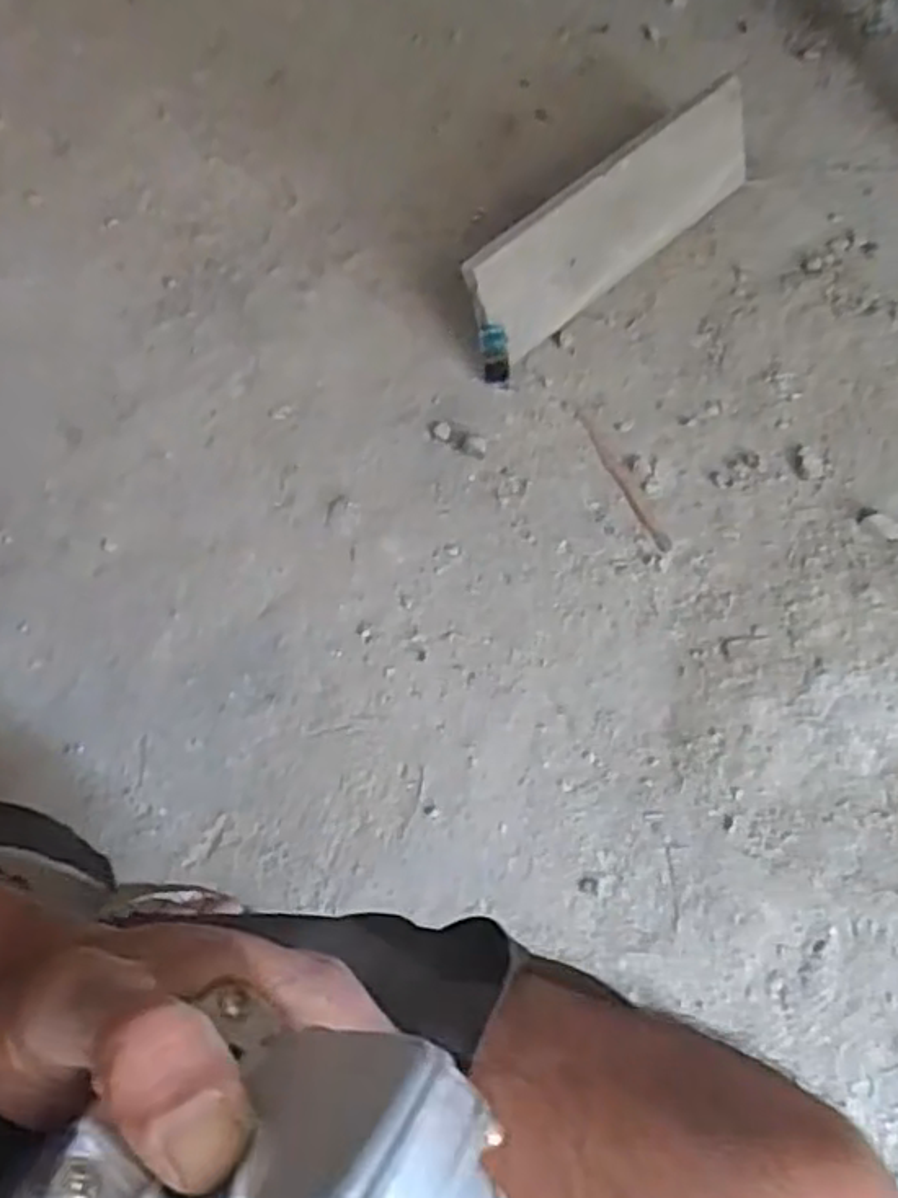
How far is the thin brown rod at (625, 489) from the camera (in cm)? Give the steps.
Edges: (578, 410), (670, 551)
Actual span ≈ 13.8 cm
Span in the image = √((670 − 578)² + (551 − 410)²) = 168 px
Focal length ≈ 940 px
Distance = focal length × actual span / span in the image = 940 × 13.8 / 168 = 77.2 cm
